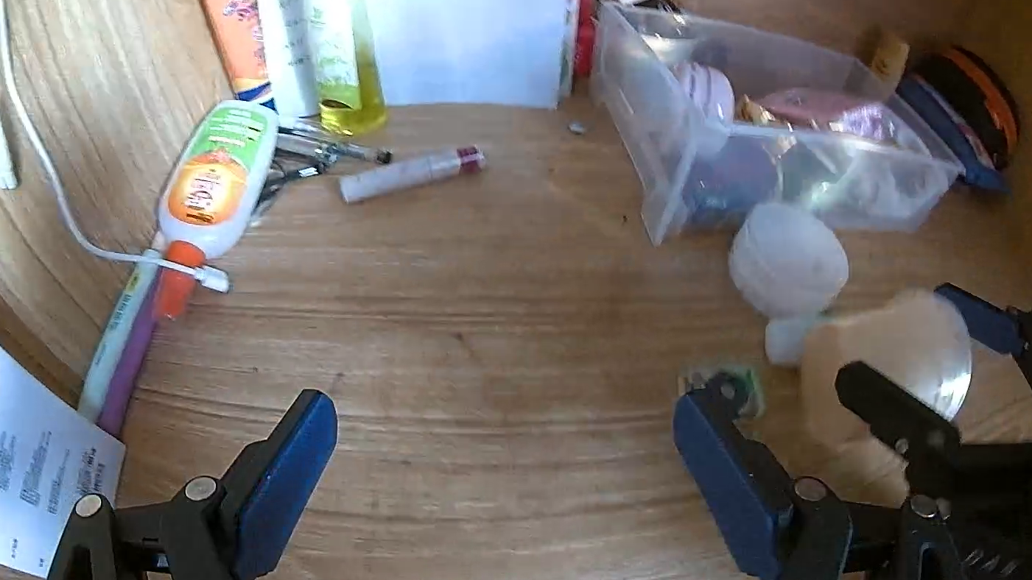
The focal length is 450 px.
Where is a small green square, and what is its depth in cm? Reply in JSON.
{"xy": [745, 381], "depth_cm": 16.4}
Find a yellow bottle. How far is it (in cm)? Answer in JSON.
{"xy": [344, 17], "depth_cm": 22.2}
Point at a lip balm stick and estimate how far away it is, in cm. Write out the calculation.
Position in the image: (410, 171)
Opposite edges: (339, 192), (484, 153)
Size in the image = √((484 − 339)² + (192 − 153)²) = 150 px
Real size ≈ 8.4 cm
Depth = focal length × real size ÷ size in the image = 450 × 8.4 ÷ 150 = 25.2 cm
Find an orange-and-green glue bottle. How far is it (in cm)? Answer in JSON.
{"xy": [211, 179], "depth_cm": 20.7}
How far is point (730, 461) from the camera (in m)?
0.077
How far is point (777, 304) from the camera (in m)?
0.186
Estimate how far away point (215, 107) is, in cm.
25.3
